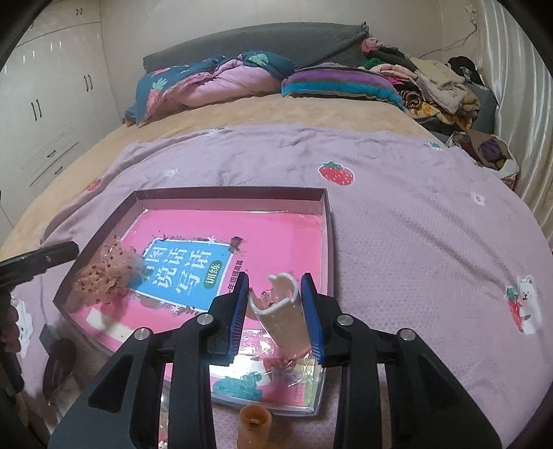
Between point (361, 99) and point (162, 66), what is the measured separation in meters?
1.91

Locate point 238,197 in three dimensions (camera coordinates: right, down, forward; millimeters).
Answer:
(-47, -38, 272)

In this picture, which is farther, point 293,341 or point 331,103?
point 331,103

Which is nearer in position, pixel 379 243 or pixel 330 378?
pixel 330 378

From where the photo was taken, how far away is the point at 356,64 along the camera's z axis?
4.288 ft

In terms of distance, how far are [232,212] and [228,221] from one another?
0.02m

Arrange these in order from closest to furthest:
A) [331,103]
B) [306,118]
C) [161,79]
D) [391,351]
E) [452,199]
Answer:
[391,351] < [452,199] < [306,118] < [331,103] < [161,79]

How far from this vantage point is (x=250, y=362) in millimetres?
142

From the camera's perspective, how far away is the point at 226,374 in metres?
0.14

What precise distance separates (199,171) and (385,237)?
1.057 ft

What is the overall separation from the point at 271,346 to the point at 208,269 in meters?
0.10

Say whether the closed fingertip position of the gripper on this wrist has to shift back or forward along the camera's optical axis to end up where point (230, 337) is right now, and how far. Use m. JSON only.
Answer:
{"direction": "back", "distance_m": 0.060}

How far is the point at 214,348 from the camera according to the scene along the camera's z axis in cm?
6.4

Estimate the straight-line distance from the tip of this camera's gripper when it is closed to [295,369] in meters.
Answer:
0.07

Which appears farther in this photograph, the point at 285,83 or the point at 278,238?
the point at 285,83

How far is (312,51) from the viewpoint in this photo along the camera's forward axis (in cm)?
130.7

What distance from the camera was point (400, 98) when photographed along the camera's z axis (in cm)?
81.6

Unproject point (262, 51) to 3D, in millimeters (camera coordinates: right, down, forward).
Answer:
(-70, -996, 900)

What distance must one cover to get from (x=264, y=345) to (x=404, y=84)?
1584 mm

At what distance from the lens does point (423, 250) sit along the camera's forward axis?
197 millimetres

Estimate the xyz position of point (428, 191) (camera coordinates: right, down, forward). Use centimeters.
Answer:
(24.5, -5.7, 26.9)

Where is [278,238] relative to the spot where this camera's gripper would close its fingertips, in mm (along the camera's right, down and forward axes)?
(3, -24, 111)

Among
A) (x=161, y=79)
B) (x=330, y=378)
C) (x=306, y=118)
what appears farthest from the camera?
(x=161, y=79)

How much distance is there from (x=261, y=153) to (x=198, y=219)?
0.20 metres

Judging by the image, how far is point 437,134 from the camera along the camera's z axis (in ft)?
3.45

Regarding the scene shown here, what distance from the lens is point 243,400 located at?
11.6 centimetres

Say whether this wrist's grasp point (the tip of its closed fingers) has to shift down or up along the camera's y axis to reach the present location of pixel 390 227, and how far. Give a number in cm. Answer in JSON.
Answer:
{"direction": "up", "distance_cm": 3.6}
